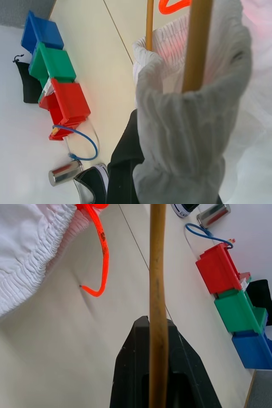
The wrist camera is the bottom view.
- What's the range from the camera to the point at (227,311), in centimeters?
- 50.4 cm
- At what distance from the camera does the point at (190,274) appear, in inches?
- 18.4 in
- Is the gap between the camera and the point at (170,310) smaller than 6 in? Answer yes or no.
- no
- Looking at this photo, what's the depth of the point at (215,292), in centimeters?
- 50.9 cm
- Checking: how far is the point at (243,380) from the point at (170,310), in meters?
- 0.398 m
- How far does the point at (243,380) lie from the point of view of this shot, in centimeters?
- 53.2 cm
